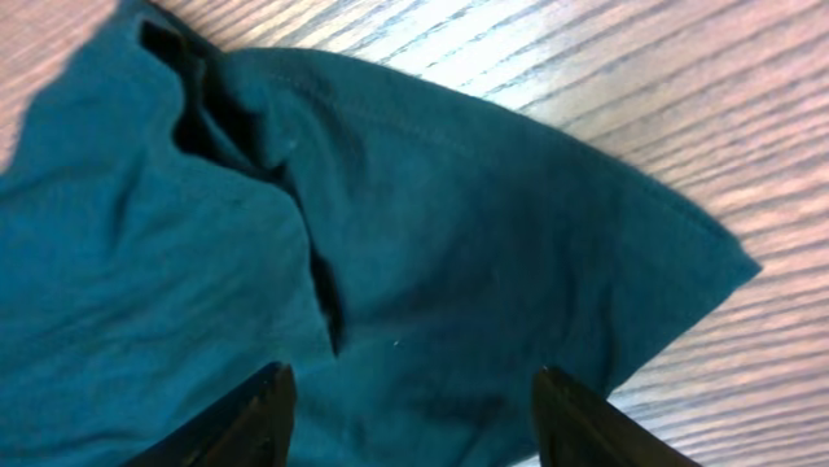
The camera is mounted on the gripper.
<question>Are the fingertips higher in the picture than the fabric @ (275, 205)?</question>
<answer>No.</answer>
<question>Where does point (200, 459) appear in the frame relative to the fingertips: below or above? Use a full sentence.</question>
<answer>Point (200, 459) appears below the fingertips in the frame.</answer>
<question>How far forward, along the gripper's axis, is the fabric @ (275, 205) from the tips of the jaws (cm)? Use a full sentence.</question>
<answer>The forward distance from the fingertips along the approach axis to the fabric @ (275, 205) is 9.3 cm.</answer>
